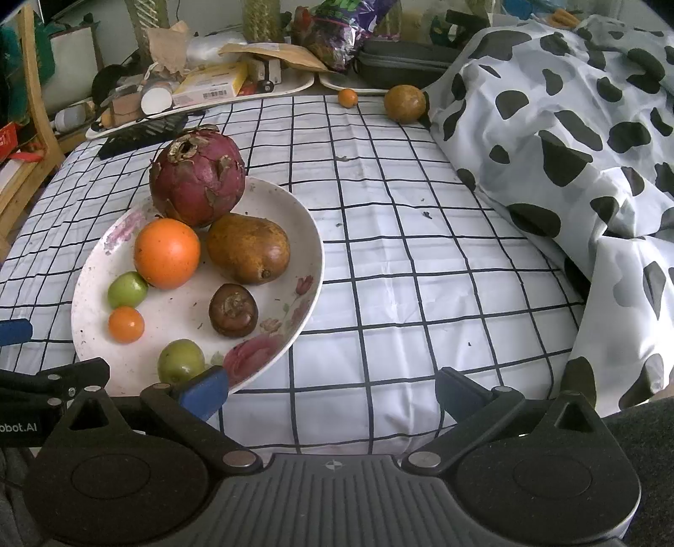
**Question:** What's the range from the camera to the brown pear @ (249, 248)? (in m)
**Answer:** 0.195 meters

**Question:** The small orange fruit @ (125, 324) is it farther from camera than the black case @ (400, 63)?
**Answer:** no

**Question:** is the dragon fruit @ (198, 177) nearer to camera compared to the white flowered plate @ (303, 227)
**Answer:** yes

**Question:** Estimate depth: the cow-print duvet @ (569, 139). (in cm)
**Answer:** 23.7 centimeters

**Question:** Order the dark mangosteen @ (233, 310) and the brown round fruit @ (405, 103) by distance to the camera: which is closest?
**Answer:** the dark mangosteen

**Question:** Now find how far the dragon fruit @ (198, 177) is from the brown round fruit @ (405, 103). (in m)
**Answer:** 0.283 meters

